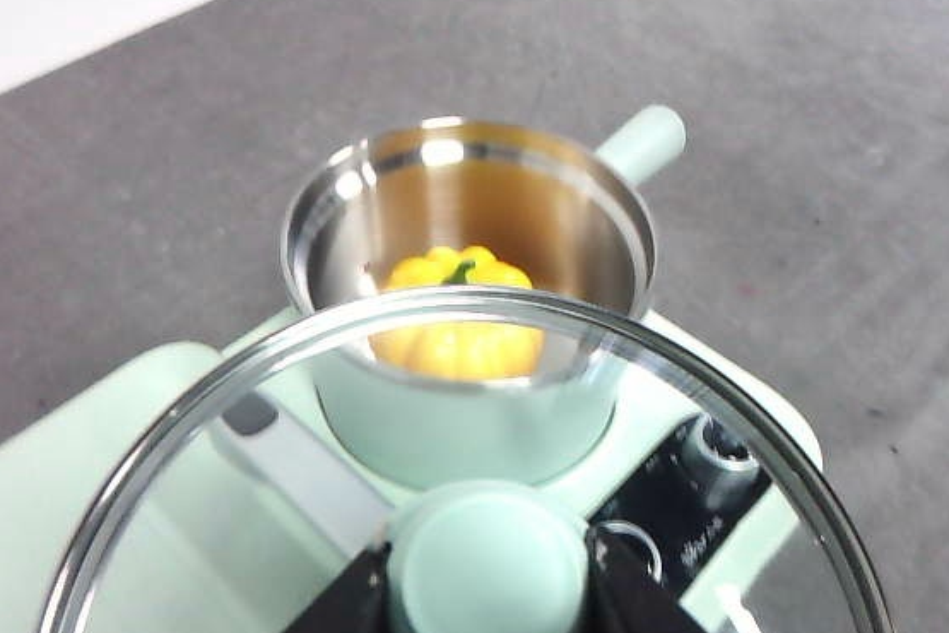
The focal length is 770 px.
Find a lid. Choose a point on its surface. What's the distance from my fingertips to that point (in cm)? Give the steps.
Where the fingertips would meet: at (496, 558), depth: about 12.3 cm
Lid: at (312, 449), depth: about 28.2 cm
Forward = object depth - fingertip depth = 28.2 - 12.3 = 15.9 cm
Right of the fingertips: about -6.5 cm
Down from the fingertips: about -0.2 cm
Distance = sqrt(forward^2 + right^2 + down^2) = sqrt(15.9^2 + (-6.5)^2 + (-0.2)^2) = 17.2 cm
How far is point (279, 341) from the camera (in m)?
0.175
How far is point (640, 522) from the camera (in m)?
0.339
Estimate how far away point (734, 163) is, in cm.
58.0
